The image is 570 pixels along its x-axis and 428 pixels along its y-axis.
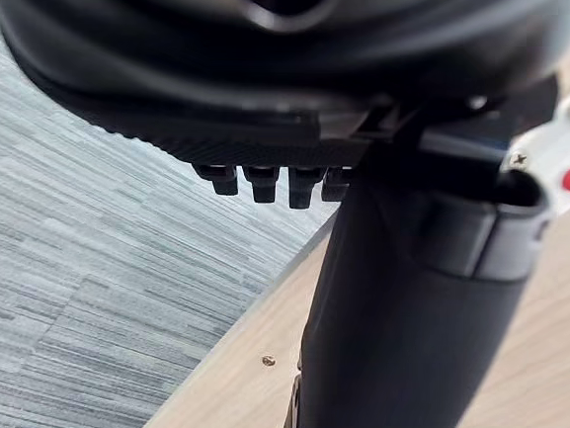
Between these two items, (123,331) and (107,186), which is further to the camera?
(107,186)

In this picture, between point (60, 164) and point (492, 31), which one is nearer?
point (492, 31)

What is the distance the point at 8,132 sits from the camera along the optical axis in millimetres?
1029

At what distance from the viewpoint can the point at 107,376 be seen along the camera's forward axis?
0.669 m

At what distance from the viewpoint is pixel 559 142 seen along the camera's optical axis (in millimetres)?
93

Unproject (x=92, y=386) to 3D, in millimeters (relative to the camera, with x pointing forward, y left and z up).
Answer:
(636, 435, -390)

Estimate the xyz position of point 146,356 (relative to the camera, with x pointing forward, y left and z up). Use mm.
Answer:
(755, 367, -377)

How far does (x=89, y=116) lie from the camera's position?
56 millimetres

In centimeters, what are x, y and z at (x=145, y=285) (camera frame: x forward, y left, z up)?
(91.0, 43.7, -22.4)

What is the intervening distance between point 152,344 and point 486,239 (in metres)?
0.915

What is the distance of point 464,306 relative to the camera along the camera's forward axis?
0.044 meters

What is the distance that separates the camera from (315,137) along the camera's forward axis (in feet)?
0.185

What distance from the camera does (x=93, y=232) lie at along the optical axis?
3.076 ft

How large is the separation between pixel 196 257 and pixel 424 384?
115.4 centimetres

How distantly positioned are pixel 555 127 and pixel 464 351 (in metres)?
0.087

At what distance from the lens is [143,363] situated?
0.737 meters

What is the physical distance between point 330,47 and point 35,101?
5.377 feet

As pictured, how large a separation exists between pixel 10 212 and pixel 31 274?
0.223 meters

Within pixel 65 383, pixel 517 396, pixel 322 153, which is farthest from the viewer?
pixel 65 383

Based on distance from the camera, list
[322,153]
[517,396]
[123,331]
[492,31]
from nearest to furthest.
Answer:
[492,31] < [322,153] < [517,396] < [123,331]

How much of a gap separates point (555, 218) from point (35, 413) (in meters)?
0.832

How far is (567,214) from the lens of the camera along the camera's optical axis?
0.325 ft

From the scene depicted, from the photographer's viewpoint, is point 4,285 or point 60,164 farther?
point 60,164
